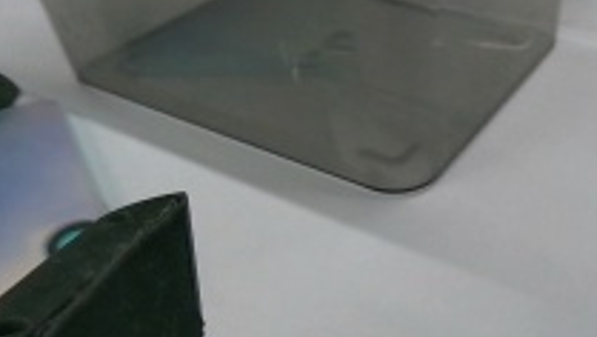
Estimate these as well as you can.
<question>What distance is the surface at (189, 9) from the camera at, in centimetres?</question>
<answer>Approximately 25.7 centimetres.</answer>
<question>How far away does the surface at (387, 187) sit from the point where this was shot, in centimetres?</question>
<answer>24.3 centimetres.</answer>
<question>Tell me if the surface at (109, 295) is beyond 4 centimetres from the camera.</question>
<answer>Yes.</answer>
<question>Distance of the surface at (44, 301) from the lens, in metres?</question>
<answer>That's 0.070 metres.</answer>
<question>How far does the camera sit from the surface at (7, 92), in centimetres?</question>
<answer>33.3 centimetres or so.</answer>
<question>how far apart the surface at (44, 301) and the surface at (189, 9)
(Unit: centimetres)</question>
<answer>The distance is about 20.2 centimetres.</answer>
